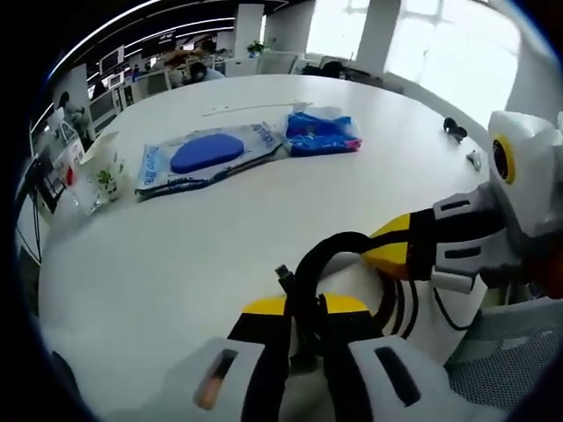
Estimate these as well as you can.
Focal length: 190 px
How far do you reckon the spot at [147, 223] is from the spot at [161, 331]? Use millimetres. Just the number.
121
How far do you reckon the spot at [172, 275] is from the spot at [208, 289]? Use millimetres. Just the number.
39
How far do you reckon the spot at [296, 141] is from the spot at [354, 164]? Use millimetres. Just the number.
94
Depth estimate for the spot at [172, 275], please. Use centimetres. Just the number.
13.4
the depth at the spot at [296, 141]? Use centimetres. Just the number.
26.8
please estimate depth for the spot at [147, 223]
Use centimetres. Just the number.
16.1
